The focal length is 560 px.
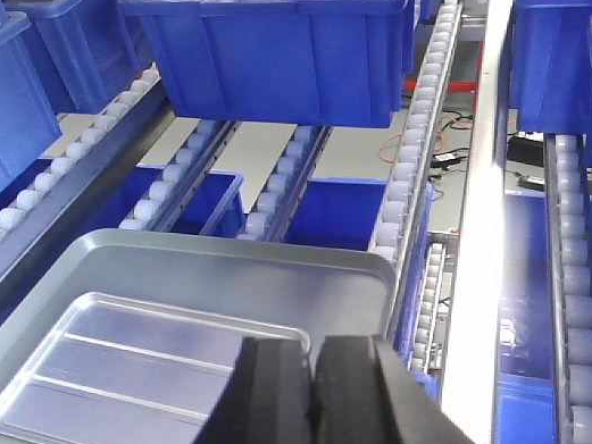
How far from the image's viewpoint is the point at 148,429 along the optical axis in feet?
1.38

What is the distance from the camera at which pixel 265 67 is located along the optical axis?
70.7 cm

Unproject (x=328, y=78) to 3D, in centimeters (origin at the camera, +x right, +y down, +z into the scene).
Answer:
(4.1, -17.7, 69.3)

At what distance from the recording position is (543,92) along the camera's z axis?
2.090ft

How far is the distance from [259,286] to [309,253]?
0.185ft

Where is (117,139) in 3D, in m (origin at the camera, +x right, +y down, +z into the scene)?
(-0.224, -0.104, 0.714)

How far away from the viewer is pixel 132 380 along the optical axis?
45.5 cm

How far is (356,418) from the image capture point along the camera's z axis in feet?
0.30

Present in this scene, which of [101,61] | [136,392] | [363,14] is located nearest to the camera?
[136,392]

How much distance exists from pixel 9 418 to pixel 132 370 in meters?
0.09

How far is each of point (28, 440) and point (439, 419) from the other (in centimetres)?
42.1

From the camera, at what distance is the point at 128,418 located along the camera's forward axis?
0.43 m

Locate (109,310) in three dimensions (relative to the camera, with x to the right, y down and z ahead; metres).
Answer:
(-0.169, 0.081, 0.517)

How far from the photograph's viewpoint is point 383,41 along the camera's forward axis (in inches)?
25.33

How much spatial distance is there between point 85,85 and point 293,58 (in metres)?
0.30

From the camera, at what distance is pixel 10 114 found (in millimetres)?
693

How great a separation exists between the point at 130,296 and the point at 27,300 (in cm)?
8.8

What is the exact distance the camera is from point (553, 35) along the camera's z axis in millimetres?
591

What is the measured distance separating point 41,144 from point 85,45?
0.15 metres

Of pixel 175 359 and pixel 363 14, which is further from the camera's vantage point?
pixel 363 14

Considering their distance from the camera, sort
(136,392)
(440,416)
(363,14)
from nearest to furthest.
1. (440,416)
2. (136,392)
3. (363,14)

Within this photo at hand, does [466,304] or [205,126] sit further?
[205,126]

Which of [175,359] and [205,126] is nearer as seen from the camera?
[175,359]
